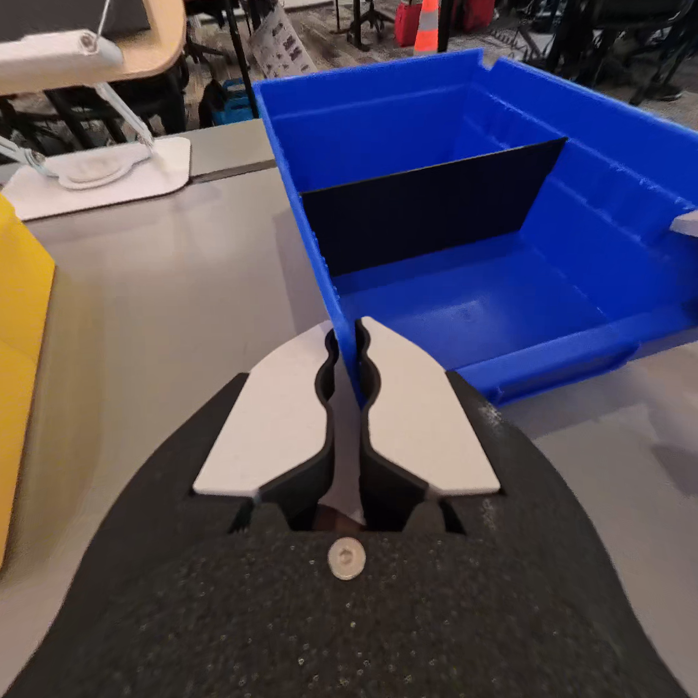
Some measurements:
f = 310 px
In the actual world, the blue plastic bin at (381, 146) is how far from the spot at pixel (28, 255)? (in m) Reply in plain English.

About 0.326 m.

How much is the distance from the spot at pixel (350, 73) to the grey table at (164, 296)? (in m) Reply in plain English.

Best guess: 0.246 m.

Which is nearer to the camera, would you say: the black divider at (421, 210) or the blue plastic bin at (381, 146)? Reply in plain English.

That would be the black divider.

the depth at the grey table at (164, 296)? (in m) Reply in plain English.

I'd say 0.260 m.

